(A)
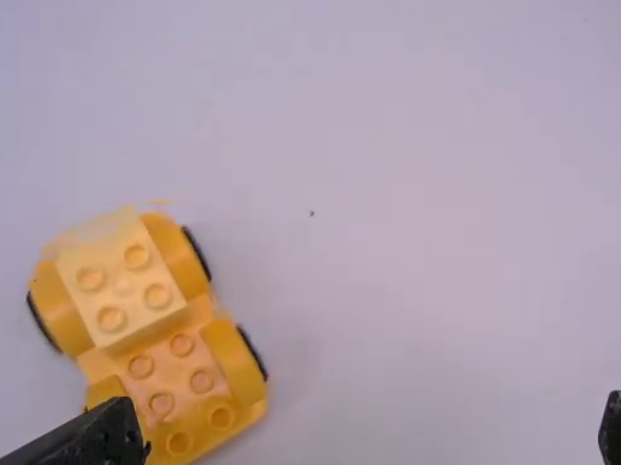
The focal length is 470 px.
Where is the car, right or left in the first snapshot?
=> Left.
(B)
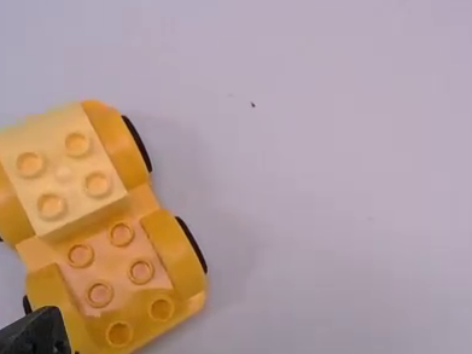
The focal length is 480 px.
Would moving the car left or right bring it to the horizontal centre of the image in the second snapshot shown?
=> Right.
